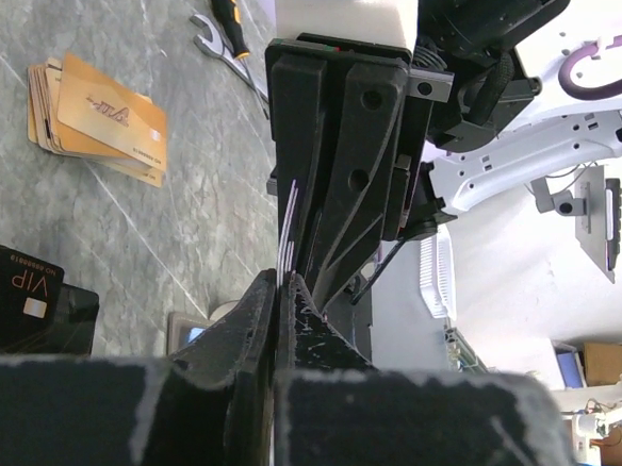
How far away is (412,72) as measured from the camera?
7.46 inches

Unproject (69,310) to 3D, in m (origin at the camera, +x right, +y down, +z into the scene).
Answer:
(-0.133, 0.043, 0.250)

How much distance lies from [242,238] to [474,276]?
61.73 inches

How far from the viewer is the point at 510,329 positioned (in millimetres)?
2224

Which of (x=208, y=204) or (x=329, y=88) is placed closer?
(x=329, y=88)

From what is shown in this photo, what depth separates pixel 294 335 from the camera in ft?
0.299

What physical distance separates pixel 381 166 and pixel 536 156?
34.5 cm

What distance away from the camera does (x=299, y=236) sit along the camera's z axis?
19.9cm

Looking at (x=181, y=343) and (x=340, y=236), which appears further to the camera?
(x=181, y=343)

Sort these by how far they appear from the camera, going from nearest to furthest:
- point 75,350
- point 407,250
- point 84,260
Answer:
point 75,350 → point 84,260 → point 407,250

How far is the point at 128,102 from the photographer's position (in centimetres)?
32.1

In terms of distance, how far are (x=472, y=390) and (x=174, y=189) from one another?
0.357 meters

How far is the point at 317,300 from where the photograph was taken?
8.30 inches

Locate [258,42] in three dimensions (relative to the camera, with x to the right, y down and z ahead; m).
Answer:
(-0.067, -0.243, 0.578)

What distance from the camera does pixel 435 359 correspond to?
86.8 cm

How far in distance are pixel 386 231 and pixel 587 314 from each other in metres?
2.249

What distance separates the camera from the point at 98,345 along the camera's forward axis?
268 mm

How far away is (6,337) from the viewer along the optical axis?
0.217 metres

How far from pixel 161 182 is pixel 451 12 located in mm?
236

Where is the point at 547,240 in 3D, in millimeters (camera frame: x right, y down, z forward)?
(834, 28, 1631)

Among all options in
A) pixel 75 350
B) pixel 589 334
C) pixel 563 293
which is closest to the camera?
pixel 75 350

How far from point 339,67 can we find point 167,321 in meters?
0.218

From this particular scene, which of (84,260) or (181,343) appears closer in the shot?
(84,260)
